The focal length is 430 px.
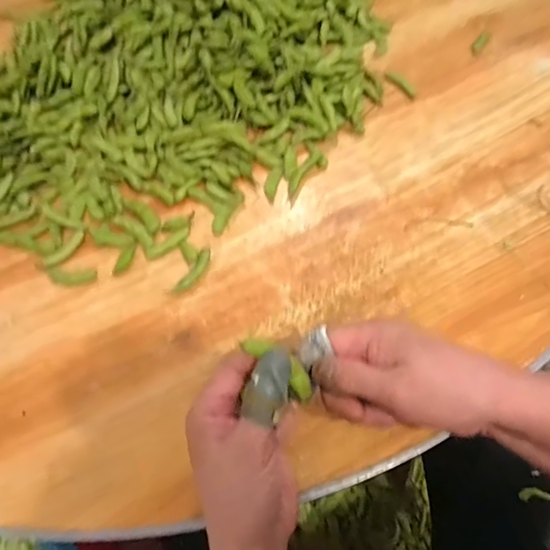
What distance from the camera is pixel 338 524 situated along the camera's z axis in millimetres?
572

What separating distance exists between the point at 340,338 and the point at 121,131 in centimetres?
36.8

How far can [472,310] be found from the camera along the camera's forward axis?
364 mm

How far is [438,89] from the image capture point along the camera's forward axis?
0.50m

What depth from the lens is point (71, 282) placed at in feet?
1.31

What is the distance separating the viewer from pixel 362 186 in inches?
17.44

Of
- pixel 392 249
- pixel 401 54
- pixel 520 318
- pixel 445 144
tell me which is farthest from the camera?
pixel 401 54

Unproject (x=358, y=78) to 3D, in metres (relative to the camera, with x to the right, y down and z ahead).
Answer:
(0.096, -0.226, 0.494)

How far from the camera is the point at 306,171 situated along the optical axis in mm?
454

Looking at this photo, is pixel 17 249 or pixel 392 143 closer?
pixel 17 249

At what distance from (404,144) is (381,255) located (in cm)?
14.8

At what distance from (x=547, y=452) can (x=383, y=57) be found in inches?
18.73

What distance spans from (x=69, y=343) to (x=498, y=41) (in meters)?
0.60

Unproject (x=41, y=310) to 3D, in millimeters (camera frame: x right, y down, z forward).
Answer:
(-210, 32, 385)

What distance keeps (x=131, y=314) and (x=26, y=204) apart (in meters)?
0.18

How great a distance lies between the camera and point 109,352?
368 millimetres

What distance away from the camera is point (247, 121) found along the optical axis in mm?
482

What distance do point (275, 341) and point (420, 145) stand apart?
0.27 metres

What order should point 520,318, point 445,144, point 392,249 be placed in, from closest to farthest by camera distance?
point 520,318, point 392,249, point 445,144

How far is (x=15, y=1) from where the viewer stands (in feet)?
2.10

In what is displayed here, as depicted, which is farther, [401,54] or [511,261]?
[401,54]

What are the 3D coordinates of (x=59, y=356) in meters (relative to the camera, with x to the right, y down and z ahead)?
(-0.182, 0.069, 0.364)

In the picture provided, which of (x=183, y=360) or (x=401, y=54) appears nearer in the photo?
(x=183, y=360)
